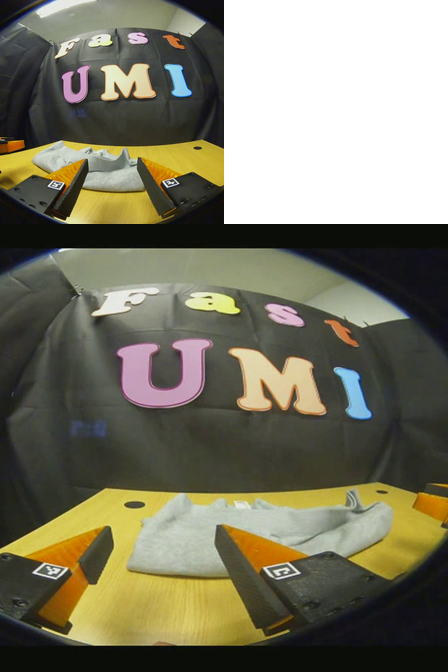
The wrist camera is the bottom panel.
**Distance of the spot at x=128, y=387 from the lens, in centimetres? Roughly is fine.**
About 60 centimetres

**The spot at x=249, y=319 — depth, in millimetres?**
About 719 millimetres

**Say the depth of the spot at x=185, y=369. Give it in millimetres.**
About 650 millimetres

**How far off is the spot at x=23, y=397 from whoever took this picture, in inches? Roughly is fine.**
About 18 inches

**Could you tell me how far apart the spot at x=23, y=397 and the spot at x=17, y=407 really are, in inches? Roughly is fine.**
About 2 inches

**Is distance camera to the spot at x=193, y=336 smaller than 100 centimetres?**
Yes

